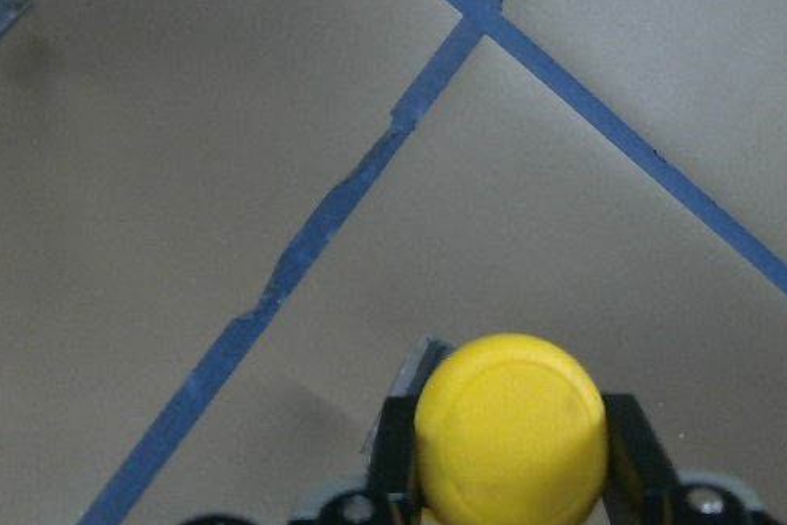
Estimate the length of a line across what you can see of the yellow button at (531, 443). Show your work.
Actual span ≈ 3.6 cm
Opposite edges: (418, 443), (606, 443)
Span in pixels = 606 - 418 = 188 px
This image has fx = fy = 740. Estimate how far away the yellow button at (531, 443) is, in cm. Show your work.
Depth = focal length × actual span / span in pixels = 740 × 3.6 / 188 = 14.2 cm
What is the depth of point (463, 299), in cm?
25.7
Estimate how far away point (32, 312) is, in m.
0.213
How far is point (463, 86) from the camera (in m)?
0.264
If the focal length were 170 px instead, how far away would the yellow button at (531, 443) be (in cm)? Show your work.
Depth = focal length × actual span / span in pixels = 170 × 3.6 / 188 = 3.3 cm
